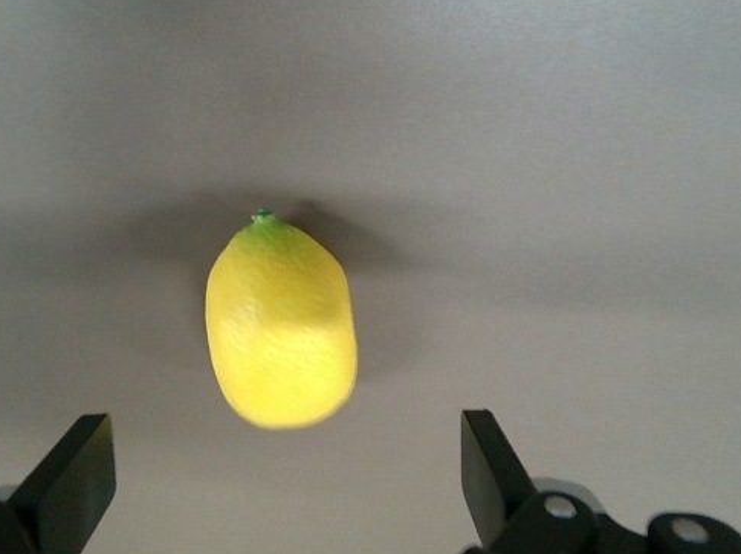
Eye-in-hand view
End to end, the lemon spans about 8.8 cm.
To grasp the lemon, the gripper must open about 5.5 cm.
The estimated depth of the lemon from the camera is 21.5 cm.
